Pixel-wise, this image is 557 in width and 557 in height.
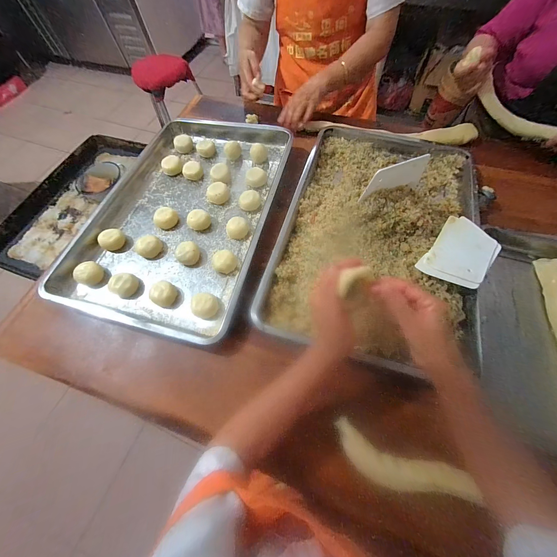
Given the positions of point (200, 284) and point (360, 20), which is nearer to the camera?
point (200, 284)

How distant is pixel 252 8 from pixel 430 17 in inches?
57.11

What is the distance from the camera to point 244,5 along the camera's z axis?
30.11 inches

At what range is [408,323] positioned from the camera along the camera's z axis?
0.268m

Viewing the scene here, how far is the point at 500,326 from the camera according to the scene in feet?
1.616

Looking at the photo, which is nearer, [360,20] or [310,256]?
[310,256]

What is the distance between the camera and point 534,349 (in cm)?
44.1

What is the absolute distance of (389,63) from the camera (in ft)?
5.635

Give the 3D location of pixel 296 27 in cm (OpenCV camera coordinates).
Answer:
(5.5, -77.5, 73.1)

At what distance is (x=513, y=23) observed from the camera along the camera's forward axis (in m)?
0.679

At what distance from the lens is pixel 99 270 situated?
20.17 inches

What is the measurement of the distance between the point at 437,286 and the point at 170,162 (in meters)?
0.710

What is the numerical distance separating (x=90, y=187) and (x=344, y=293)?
99.2 cm

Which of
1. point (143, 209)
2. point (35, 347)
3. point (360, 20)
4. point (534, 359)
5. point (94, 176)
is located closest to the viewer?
point (534, 359)

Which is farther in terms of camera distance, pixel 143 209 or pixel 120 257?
pixel 143 209

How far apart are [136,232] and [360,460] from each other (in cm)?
64.6

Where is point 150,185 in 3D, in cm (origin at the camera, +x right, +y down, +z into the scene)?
(-35.0, -25.5, 64.9)

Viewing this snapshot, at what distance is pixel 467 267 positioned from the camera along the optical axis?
1.422ft

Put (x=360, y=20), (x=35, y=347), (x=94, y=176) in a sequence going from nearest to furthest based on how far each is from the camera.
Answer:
(x=35, y=347) → (x=360, y=20) → (x=94, y=176)

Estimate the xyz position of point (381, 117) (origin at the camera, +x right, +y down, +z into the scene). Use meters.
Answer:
(0.856, -1.333, 1.966)

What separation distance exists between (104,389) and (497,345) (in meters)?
0.787

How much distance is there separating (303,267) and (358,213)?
155 mm

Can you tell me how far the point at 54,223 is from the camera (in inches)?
33.43
